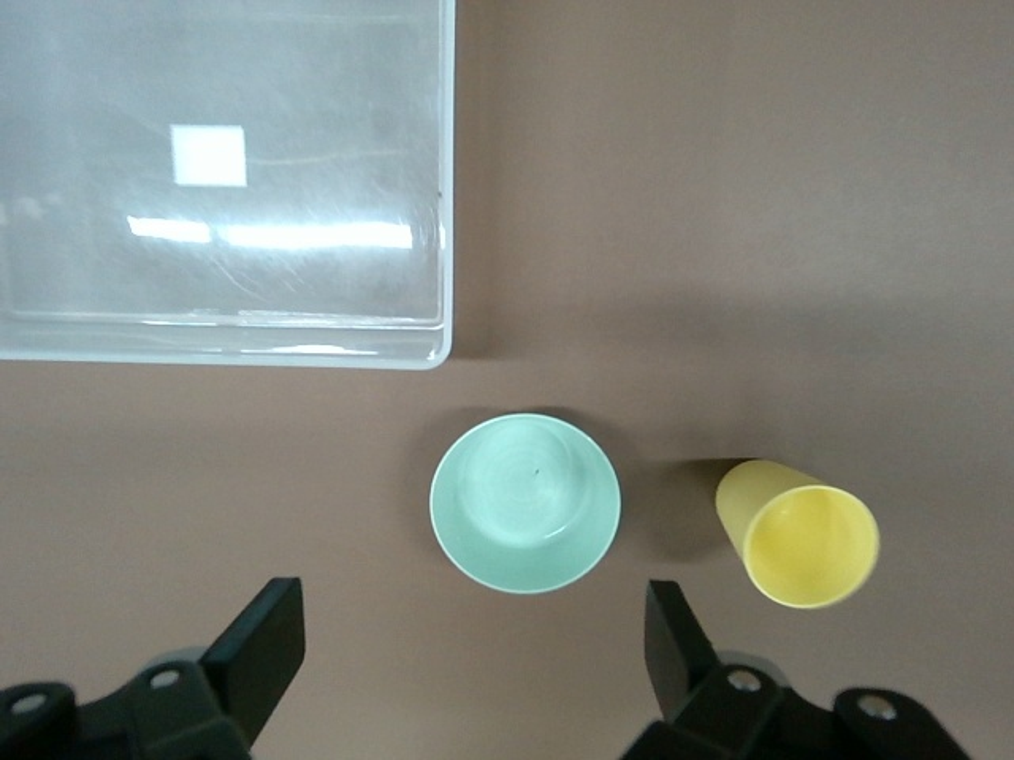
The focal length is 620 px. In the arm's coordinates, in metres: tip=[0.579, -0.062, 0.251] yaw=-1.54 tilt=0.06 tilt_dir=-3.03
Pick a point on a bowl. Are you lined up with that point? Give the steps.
Bowl: at (526, 505)
Spot straight below the gripper: (495, 421)
Error right in the image ≈ 0.020 m
Error up in the image ≈ -0.062 m
Image right, in the arm's axes = (cos(yaw), sin(yaw)) = (cos(-1.54), sin(-1.54)) = (0.031, -1.000)
Image up, in the arm's axes = (-sin(yaw), cos(yaw)) = (1.000, 0.031)
Move = error right * image right + error up * image up = 0.020 * (0.031, -1.000) + (-0.062) * (1.000, 0.031) = (-0.061, -0.022) m
Goal = tip + move = (0.579, -0.062) + (-0.061, -0.022) = (0.518, -0.084) m
Length of the move = sqrt((-0.061)^2 + (-0.022)^2) = 0.065 m
Lined up (within 0.02 m)? 0.065 >= 0.02, so no
